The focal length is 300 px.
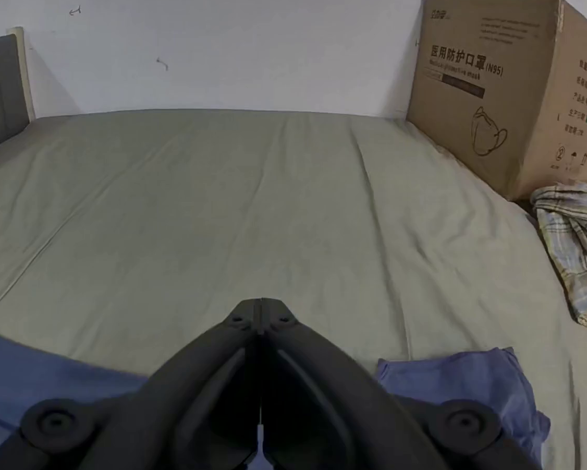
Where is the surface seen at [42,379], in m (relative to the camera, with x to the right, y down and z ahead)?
(-0.232, 0.156, 0.198)

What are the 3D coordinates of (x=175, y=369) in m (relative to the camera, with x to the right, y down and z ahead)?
(-0.030, 0.037, 0.071)

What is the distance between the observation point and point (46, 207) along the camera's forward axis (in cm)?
40.4

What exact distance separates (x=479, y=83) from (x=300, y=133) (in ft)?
1.777

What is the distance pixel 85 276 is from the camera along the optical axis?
0.317m

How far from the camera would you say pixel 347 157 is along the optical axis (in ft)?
2.241

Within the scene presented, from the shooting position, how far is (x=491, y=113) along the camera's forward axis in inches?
24.63

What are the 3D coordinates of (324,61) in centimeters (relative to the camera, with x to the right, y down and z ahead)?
(12.1, -59.0, 90.2)

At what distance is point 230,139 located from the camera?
2.341 ft

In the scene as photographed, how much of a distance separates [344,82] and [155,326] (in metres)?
0.987

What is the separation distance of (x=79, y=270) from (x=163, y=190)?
221mm

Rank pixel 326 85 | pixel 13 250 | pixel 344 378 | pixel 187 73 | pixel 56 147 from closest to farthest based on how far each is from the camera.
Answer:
pixel 344 378, pixel 13 250, pixel 56 147, pixel 187 73, pixel 326 85

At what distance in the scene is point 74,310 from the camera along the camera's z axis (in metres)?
0.276

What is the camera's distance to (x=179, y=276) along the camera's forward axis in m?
0.349

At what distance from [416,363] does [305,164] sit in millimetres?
468

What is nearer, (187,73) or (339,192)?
(339,192)

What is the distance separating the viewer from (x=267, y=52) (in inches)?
33.55

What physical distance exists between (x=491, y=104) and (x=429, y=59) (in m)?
0.359

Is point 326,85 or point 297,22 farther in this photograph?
point 326,85

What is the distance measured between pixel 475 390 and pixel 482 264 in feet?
0.755

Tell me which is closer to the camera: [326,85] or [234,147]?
[234,147]

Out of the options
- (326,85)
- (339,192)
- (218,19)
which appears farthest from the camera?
(326,85)

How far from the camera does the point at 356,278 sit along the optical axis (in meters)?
0.382
